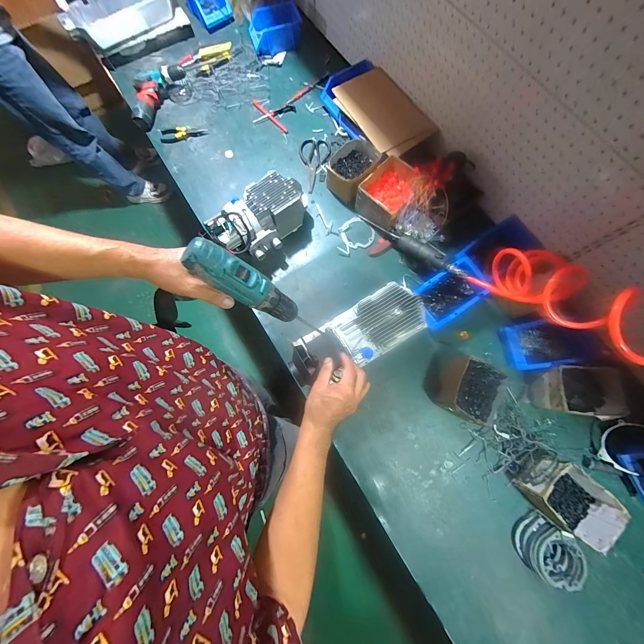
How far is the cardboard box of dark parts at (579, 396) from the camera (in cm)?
66.4
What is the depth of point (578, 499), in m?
0.564
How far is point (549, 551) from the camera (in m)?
0.571
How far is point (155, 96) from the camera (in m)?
0.865
